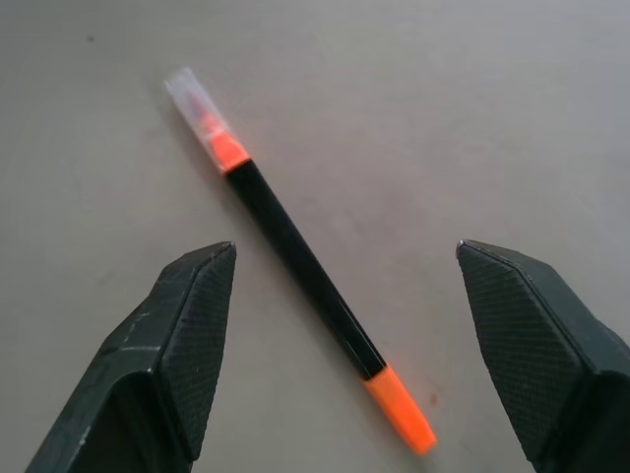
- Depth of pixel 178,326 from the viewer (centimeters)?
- 6.5 cm from the camera.
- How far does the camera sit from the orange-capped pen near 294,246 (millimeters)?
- About 135 mm.
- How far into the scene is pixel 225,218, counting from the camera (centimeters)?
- Roughly 13.4 cm from the viewpoint.
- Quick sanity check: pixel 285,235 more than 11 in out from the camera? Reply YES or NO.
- NO.
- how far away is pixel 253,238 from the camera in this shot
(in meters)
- I'd say 0.136 m.
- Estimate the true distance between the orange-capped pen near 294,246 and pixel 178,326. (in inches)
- Close to 2.9 in.
